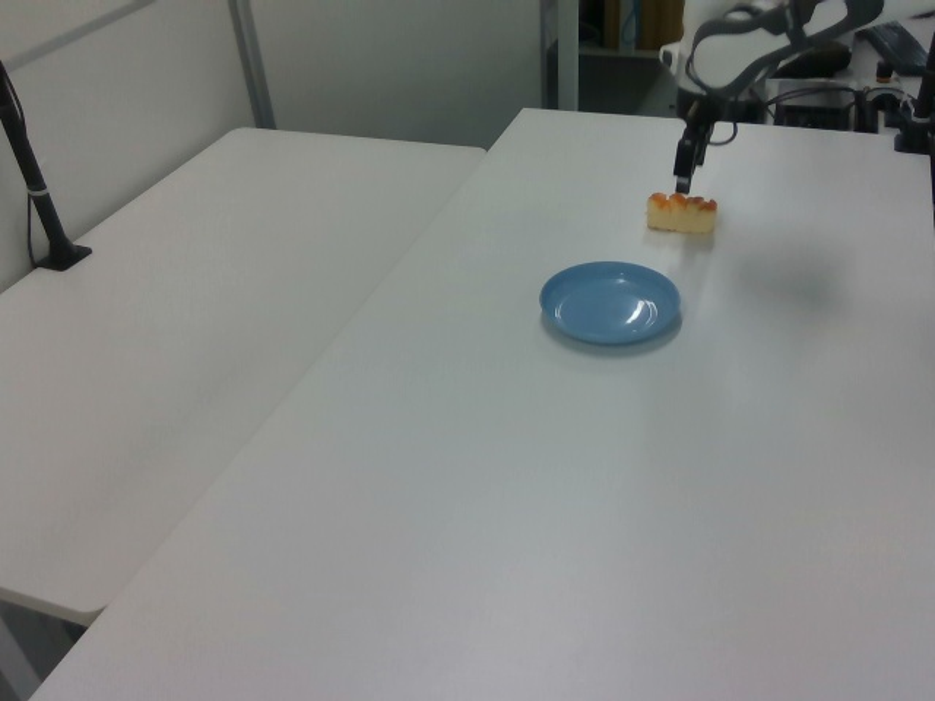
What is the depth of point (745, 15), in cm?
114.1
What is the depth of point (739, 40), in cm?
110.7
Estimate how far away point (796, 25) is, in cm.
105.3
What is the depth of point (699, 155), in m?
1.37
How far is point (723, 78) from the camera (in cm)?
114.1
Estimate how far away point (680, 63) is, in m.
1.29
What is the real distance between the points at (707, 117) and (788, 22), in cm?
27.0
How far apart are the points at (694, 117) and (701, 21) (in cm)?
15.0
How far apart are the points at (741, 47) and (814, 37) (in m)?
0.09
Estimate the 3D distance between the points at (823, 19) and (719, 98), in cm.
27.9
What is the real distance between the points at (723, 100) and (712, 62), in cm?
18.9
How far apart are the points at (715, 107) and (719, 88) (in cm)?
16.3
